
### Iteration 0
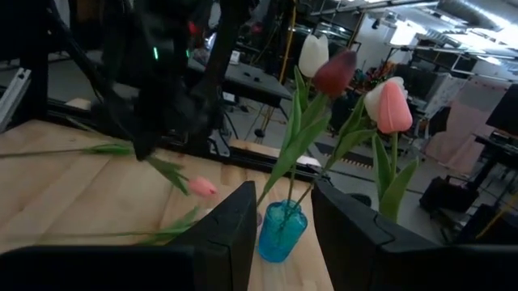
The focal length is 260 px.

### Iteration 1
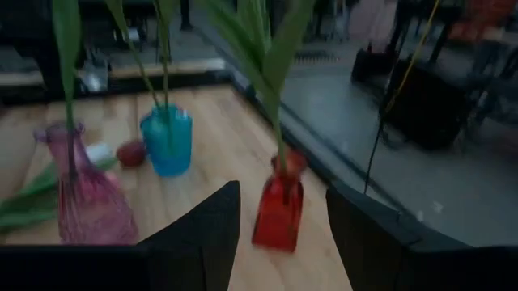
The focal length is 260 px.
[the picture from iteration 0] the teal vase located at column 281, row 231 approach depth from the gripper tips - 0.237 m
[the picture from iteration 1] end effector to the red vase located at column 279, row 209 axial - 0.142 m
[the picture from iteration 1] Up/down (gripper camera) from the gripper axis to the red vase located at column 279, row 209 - down
